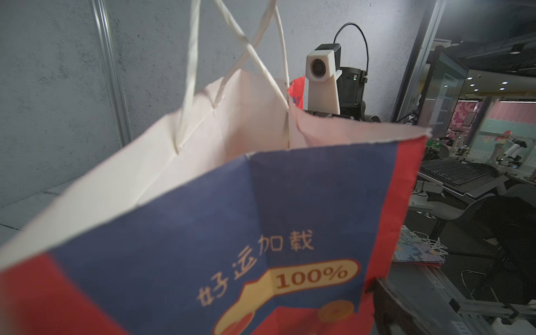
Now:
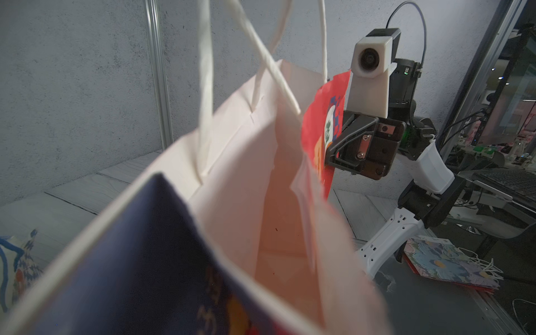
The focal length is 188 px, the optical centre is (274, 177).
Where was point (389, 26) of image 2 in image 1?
[336, 41]
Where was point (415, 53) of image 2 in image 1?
[360, 63]
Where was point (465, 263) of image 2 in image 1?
[418, 244]
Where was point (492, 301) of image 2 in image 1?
[440, 274]
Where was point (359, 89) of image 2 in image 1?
moved
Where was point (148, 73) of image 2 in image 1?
[101, 82]
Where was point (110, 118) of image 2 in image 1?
[58, 132]
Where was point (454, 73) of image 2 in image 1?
[392, 80]
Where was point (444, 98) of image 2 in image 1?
[387, 102]
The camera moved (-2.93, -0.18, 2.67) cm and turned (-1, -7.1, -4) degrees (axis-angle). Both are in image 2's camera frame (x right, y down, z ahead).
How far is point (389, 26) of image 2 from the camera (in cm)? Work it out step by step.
In image 1: (336, 41)
Lens distortion: small, but non-square pixels can throw off triangulation
Estimated depth ≈ 53.9 cm
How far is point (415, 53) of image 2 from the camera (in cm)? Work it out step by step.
In image 1: (360, 63)
Lens distortion: small, but non-square pixels can throw off triangulation
Estimated depth ≈ 55.2 cm
